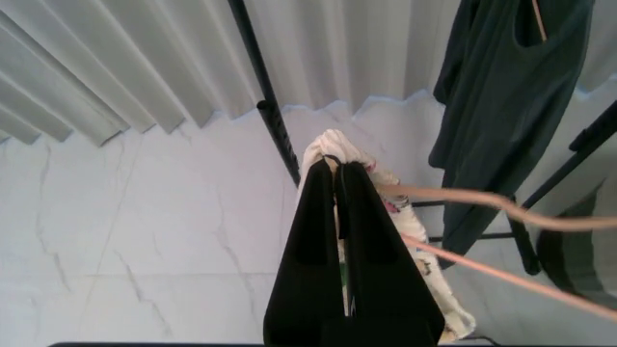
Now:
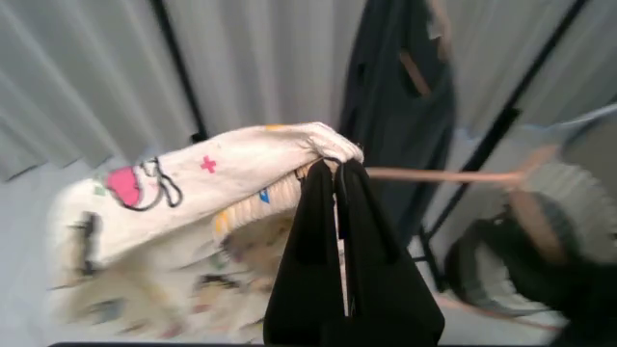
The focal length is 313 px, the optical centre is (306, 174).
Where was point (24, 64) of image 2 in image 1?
[102, 34]
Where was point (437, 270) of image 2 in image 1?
[530, 248]
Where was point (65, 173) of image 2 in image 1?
[145, 138]
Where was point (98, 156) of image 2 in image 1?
[173, 122]
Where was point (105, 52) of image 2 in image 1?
[171, 15]
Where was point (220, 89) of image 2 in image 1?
[285, 47]
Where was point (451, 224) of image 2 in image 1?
[551, 195]
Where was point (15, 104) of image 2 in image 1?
[99, 75]
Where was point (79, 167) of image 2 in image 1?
[158, 131]
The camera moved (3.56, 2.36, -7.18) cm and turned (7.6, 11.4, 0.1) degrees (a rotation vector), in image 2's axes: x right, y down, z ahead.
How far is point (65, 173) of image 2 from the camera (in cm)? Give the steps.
Match in image 1: (145, 138)
Lens distortion: small
With the camera's turn undone = (145, 138) rotated by (-7.6, -11.4, -0.1) degrees = (57, 178)
Parallax in x = 57 - 65 = -8 px, too small to triangulate
Estimated depth ≈ 153.6 cm
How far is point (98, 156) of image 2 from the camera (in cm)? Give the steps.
Match in image 1: (173, 122)
Lens distortion: small
With the camera's turn undone = (173, 122) rotated by (-7.6, -11.4, -0.1) degrees = (94, 161)
Parallax in y = 161 - 156 = 5 px, too small to triangulate
Estimated depth ≈ 154.0 cm
